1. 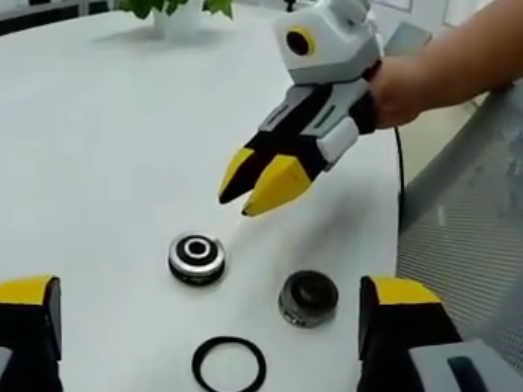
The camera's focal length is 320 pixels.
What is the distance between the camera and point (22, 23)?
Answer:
The camera is 176.9 cm from point (22, 23).
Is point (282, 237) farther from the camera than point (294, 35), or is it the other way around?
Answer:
It's point (282, 237).
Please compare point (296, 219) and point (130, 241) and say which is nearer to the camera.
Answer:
Closer: point (130, 241)
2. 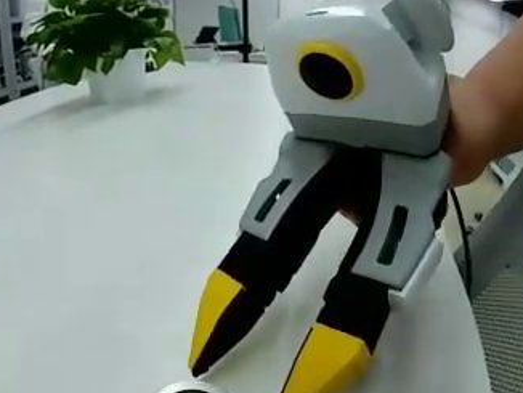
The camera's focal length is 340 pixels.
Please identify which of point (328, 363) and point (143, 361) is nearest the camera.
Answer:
It looks like point (328, 363) is nearer.
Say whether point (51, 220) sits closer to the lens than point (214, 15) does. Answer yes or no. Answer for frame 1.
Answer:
Yes.
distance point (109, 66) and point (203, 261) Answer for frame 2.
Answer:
They're about 61.5 cm apart.
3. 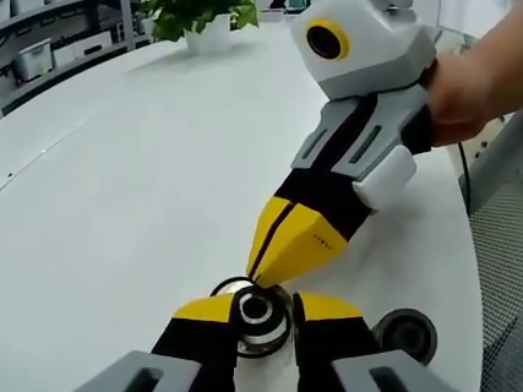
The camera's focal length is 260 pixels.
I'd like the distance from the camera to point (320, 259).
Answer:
That's 12.6 cm.
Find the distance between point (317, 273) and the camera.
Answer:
Approximately 16.9 cm.
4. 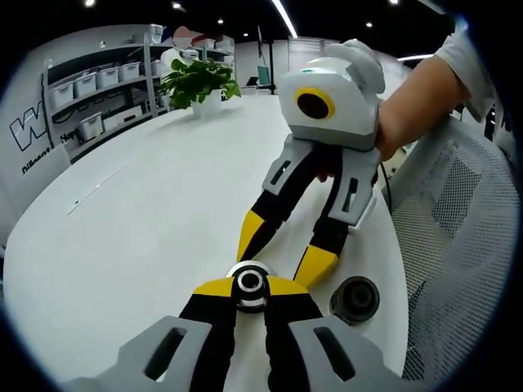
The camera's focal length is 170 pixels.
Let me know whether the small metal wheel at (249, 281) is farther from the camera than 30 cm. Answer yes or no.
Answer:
No.
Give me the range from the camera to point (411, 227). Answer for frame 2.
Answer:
Roughly 12.3 cm from the viewpoint.
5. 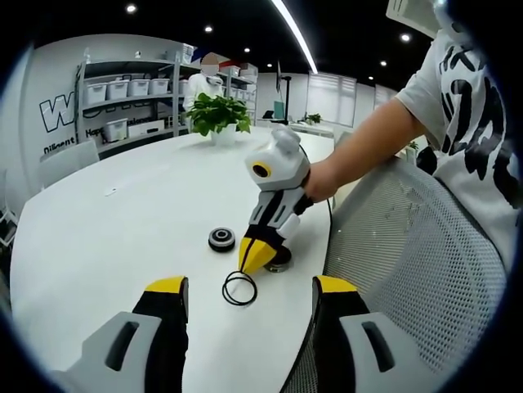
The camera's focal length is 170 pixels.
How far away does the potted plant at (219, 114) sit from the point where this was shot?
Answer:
It's 80.3 cm away.
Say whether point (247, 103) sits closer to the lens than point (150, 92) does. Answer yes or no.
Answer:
No.
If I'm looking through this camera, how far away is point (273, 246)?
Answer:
20.6 cm, roughly.
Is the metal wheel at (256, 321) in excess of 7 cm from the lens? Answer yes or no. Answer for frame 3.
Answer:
Yes.
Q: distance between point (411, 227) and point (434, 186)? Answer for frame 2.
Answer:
About 2.1 cm.
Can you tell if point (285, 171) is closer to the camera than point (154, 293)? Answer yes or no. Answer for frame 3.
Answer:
No.
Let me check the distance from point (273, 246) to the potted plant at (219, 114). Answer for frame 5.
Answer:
Somewhere around 80.0 cm.
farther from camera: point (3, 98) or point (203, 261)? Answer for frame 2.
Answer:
That would be point (3, 98).
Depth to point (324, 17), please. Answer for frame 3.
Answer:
Maybe 11.2 cm.
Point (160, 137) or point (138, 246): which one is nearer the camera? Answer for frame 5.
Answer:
point (138, 246)
